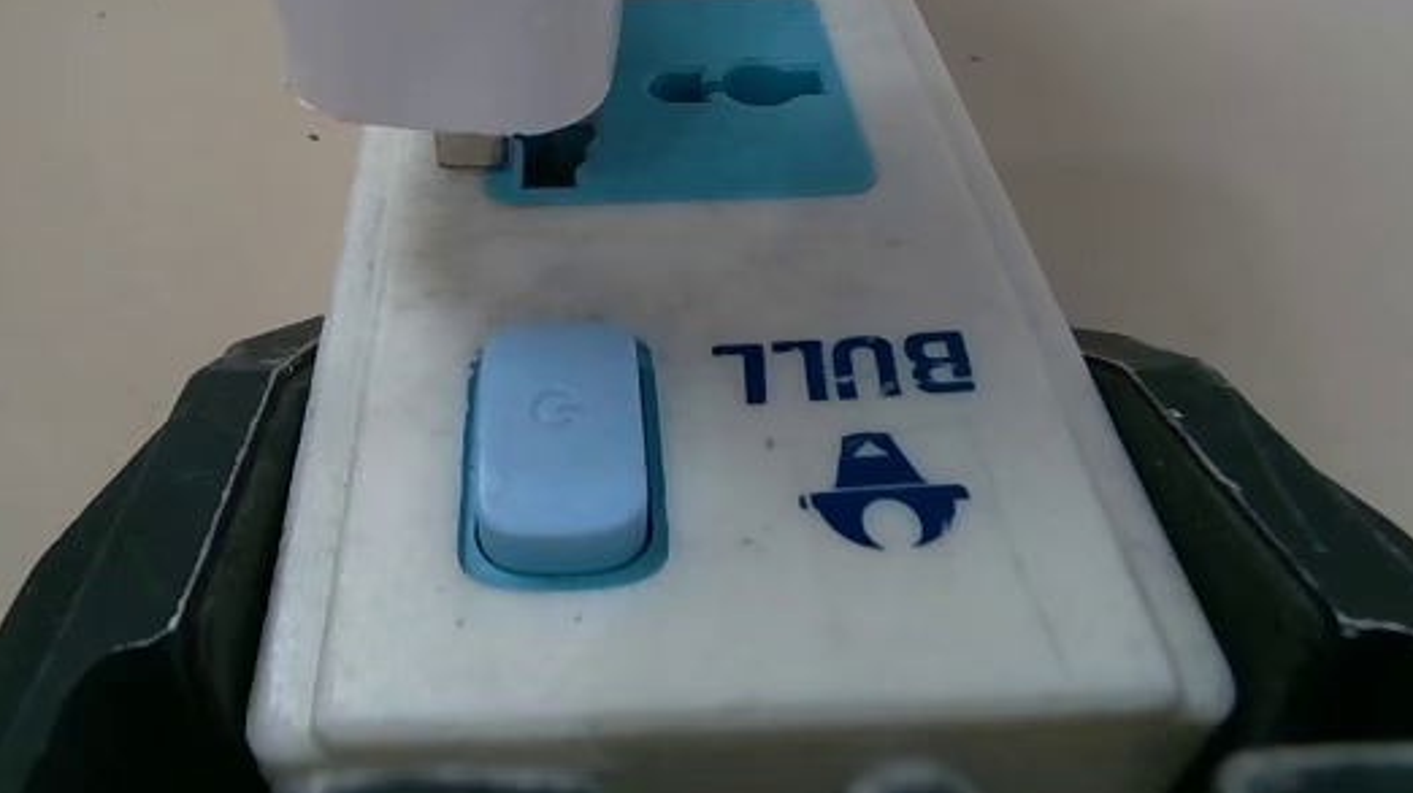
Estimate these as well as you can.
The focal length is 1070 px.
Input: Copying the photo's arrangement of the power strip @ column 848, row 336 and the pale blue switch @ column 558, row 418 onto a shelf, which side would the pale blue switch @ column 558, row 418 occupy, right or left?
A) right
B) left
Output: B
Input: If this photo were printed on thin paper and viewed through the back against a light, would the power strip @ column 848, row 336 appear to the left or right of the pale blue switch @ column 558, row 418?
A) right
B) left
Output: B
